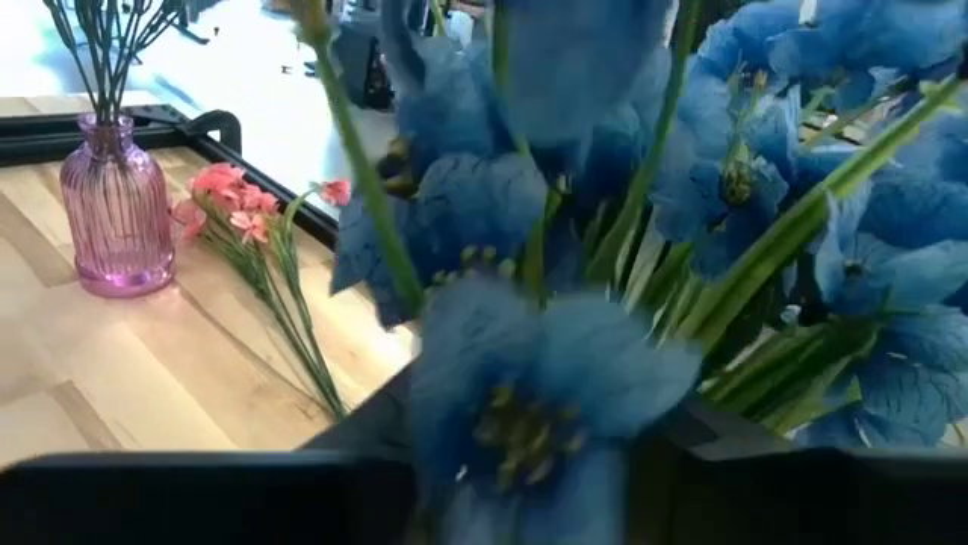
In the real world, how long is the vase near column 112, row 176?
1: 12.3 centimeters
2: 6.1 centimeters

1

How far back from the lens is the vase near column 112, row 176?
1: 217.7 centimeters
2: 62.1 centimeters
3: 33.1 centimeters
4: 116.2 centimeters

3

